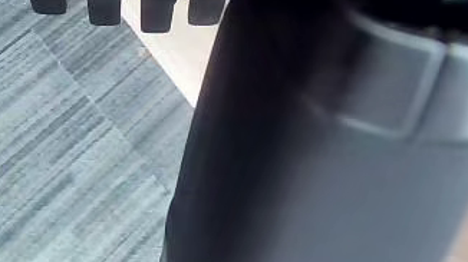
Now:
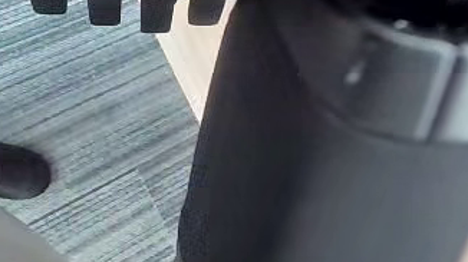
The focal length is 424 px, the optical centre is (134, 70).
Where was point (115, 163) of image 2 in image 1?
[6, 26]
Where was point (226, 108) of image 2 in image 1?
on the gripper
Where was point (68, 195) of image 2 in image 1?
out of view
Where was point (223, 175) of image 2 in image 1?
on the gripper
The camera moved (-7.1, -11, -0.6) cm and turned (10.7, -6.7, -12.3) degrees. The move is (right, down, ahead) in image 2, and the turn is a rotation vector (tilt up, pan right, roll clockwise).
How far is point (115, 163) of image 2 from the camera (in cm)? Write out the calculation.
Same point in image 1: (6, 26)
Lens distortion: small
Without the rotation = (6, 26) rotated by (-10.7, 6.7, 12.3) degrees = (62, 85)
Parallax in y = 85 − 163 = -78 px
Pixels from centre = 85 − 70 = 15 px
Depth = (focal length × move down − pixels from centre × move ahead) / parallax = (424 × (-11) − 15 × (-0.6)) / (-78) = (-4664 − (-9)) / (-78) = -4655 / (-78) = 59.7 cm
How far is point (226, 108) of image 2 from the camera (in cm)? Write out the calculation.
Same point in image 1: it moves with the camera, so can't triangulate
Depth by eye ≈ 6.2 cm
